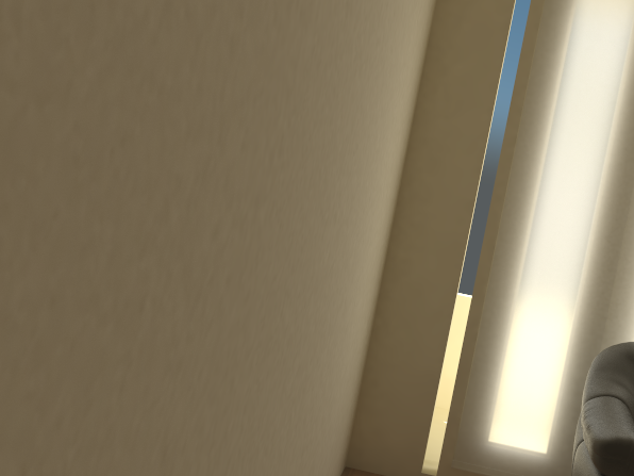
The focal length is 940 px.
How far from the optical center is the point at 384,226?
13.1 ft

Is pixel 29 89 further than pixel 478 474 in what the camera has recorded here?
No

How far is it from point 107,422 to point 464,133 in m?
3.20

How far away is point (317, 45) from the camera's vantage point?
199 cm

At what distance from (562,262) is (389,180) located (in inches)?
36.7

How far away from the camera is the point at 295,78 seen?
1858mm

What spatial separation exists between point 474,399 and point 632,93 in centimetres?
155

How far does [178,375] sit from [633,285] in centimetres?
306

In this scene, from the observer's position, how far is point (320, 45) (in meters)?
2.02

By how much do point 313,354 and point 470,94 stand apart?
187cm

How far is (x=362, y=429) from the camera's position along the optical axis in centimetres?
439

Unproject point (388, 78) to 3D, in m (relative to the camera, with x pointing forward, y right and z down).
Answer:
(3.18, 0.24, -0.54)

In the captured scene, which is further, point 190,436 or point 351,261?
point 351,261

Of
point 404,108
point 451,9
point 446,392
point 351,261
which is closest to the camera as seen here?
point 351,261

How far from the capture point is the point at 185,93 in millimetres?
1270

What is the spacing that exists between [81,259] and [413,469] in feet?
11.6

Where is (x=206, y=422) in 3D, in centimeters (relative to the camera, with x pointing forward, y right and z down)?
(174, -20, 33)

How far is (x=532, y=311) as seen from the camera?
4197mm

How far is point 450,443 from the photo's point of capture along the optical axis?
431cm

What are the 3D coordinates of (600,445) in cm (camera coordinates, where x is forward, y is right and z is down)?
(318, 97, 71)

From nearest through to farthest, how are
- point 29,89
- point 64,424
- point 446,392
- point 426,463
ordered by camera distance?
1. point 29,89
2. point 64,424
3. point 426,463
4. point 446,392

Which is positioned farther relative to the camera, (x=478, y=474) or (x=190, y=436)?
(x=478, y=474)

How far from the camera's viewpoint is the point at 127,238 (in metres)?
1.18
